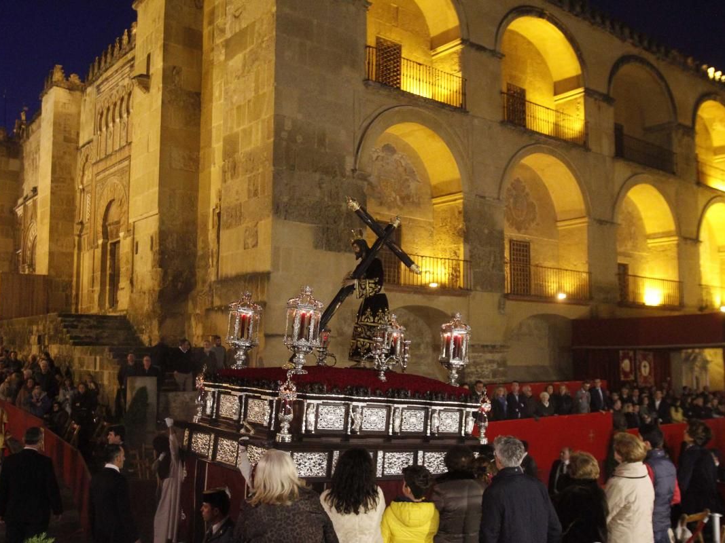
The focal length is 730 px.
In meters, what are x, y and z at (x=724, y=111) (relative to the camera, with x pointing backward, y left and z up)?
(-26.85, -13.31, 5.88)

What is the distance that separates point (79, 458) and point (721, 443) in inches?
437

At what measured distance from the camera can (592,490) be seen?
15.7 feet

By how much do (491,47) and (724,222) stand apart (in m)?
13.8

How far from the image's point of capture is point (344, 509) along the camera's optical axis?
4179 mm

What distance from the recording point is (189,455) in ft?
23.5

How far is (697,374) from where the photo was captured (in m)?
24.3

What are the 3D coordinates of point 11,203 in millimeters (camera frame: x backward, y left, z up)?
(-31314, 15120, 2944)

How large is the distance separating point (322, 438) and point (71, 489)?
4819 mm

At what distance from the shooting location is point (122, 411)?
1208cm

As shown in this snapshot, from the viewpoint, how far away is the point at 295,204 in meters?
14.1

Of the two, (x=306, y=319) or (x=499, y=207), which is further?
(x=499, y=207)

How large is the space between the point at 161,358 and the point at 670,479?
10.4 metres

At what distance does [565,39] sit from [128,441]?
16.2 meters

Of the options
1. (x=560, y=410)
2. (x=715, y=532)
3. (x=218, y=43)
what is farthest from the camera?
(x=218, y=43)

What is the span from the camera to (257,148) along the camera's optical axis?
47.3 feet

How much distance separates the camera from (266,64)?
14.4 metres

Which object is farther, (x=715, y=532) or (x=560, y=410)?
(x=560, y=410)

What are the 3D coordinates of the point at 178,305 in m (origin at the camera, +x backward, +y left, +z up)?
(-17.08, 4.33, -0.79)

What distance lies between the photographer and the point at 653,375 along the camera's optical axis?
20.8 meters

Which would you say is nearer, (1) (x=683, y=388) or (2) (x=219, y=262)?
(2) (x=219, y=262)

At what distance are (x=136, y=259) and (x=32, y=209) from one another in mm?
12817

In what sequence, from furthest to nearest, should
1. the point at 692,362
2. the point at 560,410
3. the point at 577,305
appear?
1. the point at 692,362
2. the point at 577,305
3. the point at 560,410
